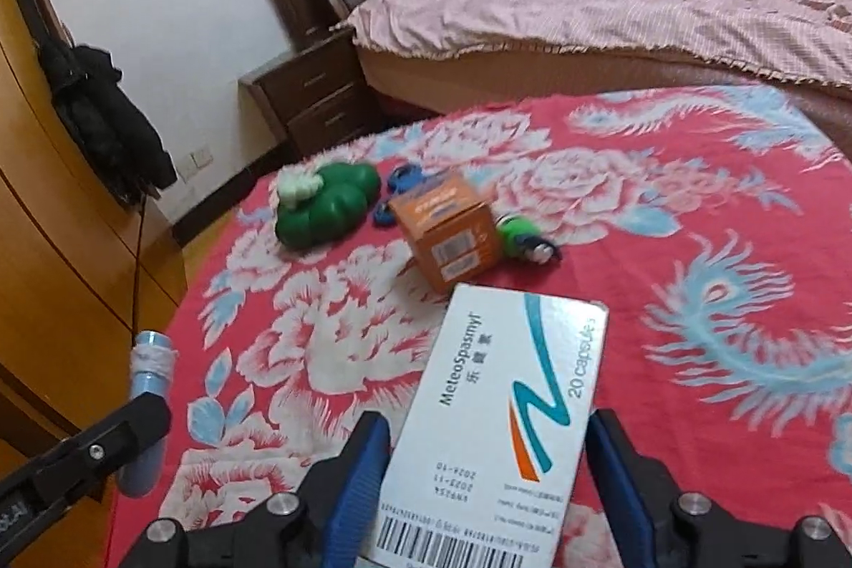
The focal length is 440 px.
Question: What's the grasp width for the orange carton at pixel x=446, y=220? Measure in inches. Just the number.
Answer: 1.8

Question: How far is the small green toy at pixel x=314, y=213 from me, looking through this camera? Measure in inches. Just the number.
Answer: 12.0

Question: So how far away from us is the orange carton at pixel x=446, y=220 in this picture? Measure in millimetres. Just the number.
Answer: 217

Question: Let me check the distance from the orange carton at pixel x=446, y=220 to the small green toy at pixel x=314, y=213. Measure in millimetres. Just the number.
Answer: 142

